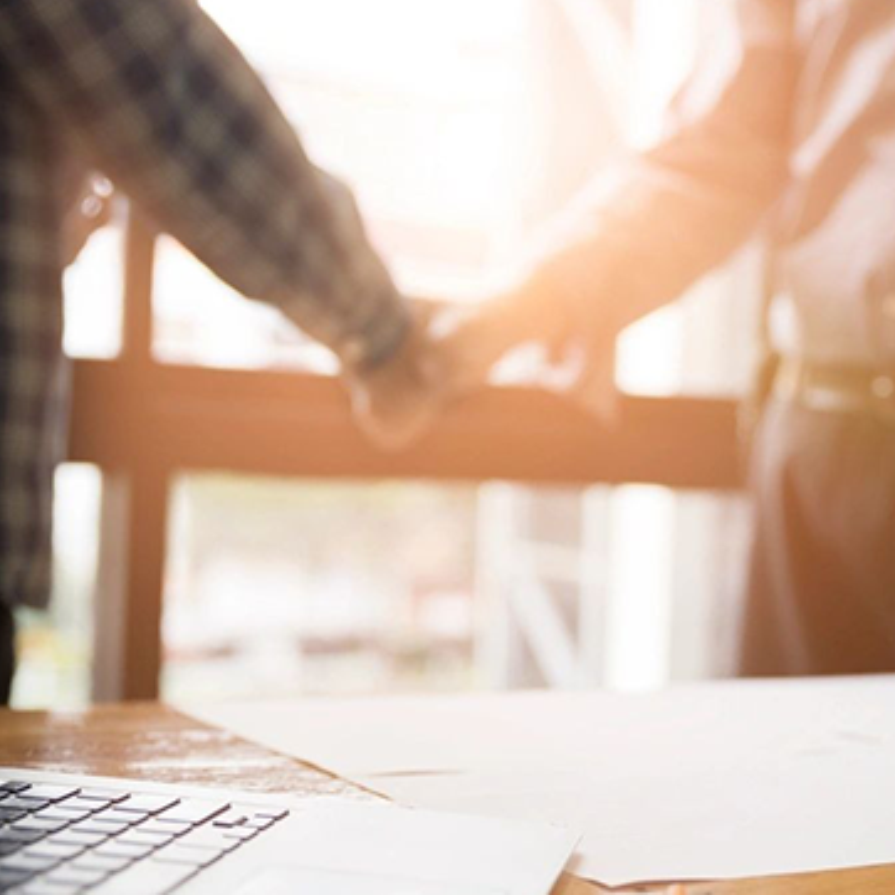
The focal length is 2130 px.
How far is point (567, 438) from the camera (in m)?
2.173
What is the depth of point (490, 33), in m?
2.181
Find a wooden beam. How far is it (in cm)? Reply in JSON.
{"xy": [342, 451], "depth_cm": 208.3}
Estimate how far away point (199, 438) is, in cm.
202.0
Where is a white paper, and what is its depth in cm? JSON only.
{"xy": [794, 812], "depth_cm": 121.8}
